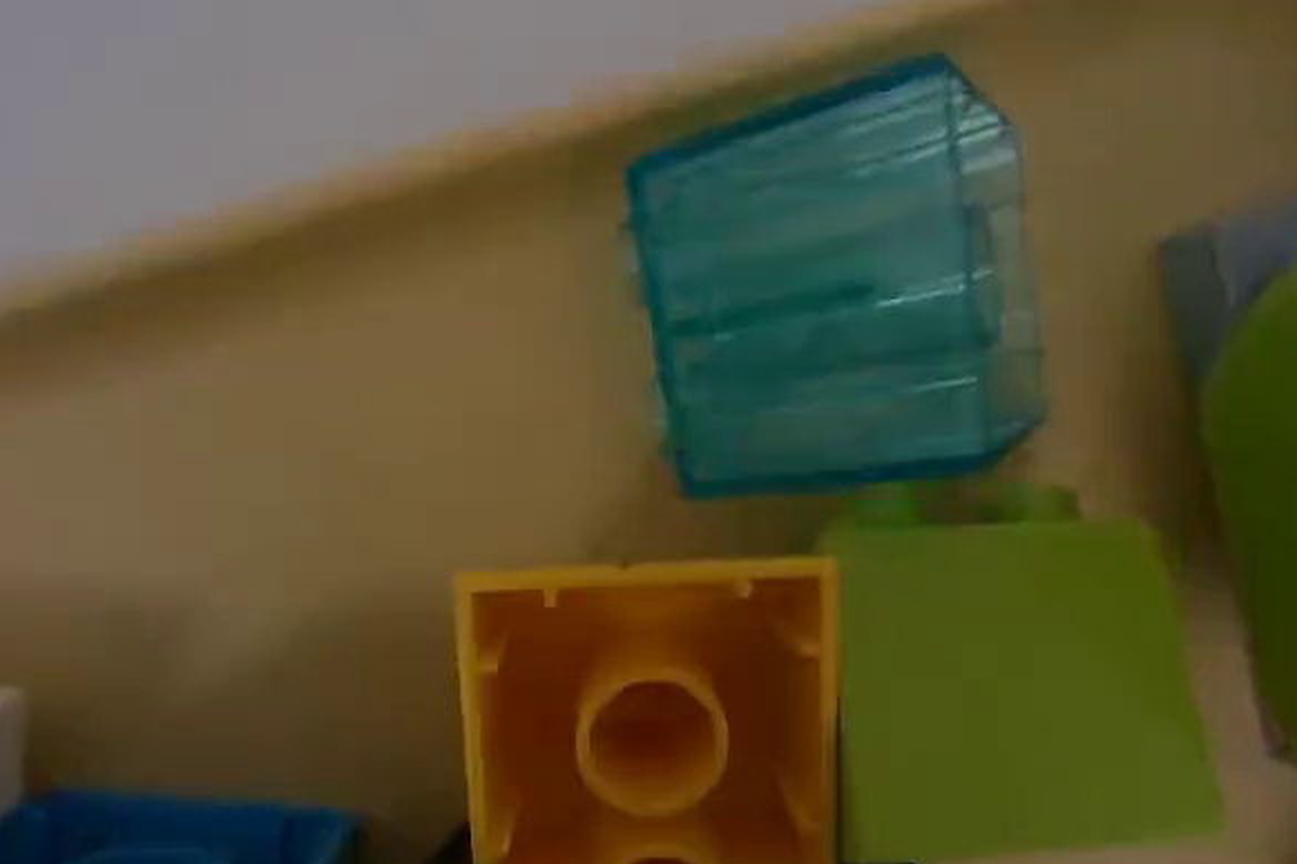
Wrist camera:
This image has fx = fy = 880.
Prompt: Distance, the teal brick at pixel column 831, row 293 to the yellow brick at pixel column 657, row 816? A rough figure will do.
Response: 5cm

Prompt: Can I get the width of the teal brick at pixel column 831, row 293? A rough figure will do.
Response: 4cm

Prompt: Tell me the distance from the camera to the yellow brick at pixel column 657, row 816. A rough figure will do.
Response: 7cm

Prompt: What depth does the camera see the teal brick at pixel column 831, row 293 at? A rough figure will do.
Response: 8cm

